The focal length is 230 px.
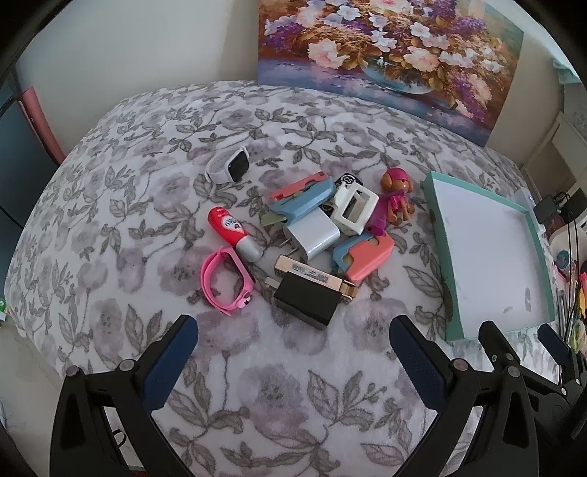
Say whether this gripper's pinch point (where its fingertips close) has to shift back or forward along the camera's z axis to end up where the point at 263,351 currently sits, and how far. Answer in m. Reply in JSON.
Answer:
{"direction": "forward", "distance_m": 0.062}

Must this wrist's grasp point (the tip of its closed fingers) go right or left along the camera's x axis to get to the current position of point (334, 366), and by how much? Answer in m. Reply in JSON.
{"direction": "right", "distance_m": 0.039}

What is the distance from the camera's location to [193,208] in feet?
0.85

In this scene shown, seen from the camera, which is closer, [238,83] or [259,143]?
[259,143]

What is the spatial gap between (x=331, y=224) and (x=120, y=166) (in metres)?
0.38

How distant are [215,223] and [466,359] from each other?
33.0 centimetres

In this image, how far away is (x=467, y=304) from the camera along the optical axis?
0.694 feet

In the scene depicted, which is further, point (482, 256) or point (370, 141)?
point (370, 141)

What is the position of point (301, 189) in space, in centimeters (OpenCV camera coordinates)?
(1.0, -6.5, 22.9)

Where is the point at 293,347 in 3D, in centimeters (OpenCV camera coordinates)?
(0.1, 8.8, 19.5)

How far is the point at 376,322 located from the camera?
0.682 feet

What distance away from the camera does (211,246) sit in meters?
0.24

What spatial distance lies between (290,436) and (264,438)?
23mm

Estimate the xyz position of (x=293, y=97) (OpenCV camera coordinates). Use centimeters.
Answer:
(0.2, -31.9, 38.7)

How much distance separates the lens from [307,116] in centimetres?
35.2

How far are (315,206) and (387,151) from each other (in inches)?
8.08

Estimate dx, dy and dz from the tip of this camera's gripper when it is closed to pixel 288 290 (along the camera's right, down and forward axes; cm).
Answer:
(-0.3, -0.3, 5.3)

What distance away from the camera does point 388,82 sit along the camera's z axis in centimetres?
35.2

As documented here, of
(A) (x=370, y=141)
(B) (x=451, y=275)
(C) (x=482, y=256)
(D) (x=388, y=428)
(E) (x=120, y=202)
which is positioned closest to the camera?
(D) (x=388, y=428)

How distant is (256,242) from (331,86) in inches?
16.04

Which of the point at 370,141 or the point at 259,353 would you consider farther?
the point at 370,141

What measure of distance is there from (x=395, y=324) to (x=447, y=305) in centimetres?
16.2

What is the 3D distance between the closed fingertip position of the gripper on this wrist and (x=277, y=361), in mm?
89

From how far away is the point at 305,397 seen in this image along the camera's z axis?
17.4 cm

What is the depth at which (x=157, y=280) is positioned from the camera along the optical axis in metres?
0.22

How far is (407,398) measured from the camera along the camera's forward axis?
171mm

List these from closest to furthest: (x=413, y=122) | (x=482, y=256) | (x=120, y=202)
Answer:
(x=482, y=256)
(x=120, y=202)
(x=413, y=122)
